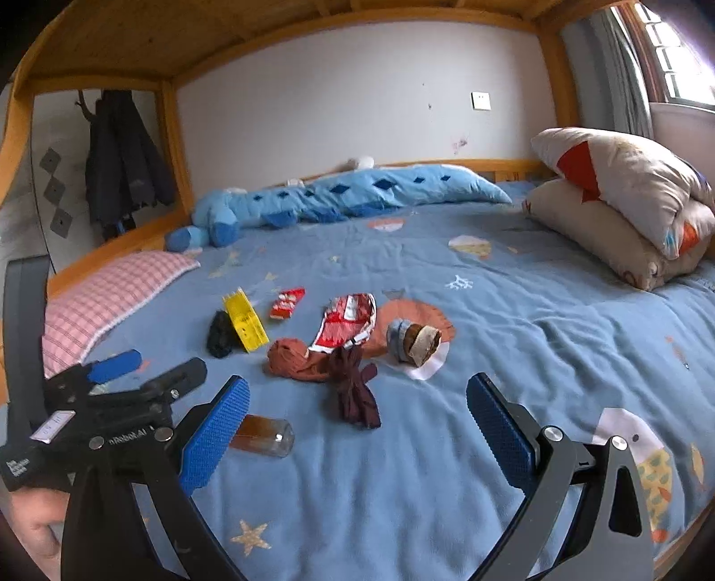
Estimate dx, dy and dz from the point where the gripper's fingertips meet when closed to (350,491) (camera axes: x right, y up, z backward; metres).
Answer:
(-0.006, -0.116, -0.051)

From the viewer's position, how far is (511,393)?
9.09 inches

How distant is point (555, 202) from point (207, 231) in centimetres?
129.9

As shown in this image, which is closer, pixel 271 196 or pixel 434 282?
pixel 434 282

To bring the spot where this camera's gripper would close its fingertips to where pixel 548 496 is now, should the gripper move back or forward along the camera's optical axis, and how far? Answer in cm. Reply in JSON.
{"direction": "back", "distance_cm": 8.9}

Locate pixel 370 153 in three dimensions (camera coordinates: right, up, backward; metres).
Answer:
(0.061, 0.667, -1.123)

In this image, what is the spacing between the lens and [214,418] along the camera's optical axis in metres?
0.078

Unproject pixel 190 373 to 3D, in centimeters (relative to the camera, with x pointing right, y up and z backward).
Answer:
(-10.3, -4.6, -14.4)

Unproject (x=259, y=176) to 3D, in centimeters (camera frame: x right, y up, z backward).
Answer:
(-47.7, 60.8, -119.6)

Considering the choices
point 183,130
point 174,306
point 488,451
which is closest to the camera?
point 488,451

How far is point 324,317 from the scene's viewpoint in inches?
16.47

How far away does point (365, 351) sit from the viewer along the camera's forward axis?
1.132 feet

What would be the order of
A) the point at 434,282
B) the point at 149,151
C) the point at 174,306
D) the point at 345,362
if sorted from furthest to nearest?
the point at 149,151 > the point at 174,306 > the point at 434,282 > the point at 345,362

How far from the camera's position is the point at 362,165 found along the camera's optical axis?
104.9 centimetres

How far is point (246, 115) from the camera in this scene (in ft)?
3.429

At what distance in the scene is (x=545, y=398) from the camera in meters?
0.212

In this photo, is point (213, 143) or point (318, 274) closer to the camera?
point (318, 274)

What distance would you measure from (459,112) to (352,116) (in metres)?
0.498

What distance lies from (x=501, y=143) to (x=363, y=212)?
2.591 ft

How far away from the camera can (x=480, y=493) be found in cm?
15.7

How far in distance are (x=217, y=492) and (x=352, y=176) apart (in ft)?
3.505

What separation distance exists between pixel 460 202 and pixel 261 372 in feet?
3.241

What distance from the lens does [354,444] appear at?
217mm

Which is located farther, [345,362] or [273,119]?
[273,119]

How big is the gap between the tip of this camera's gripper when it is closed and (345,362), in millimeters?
159

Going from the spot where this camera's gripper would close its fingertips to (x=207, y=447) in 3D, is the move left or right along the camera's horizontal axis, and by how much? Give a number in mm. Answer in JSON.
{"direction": "left", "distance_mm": 49}

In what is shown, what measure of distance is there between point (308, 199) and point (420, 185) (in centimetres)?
45.6
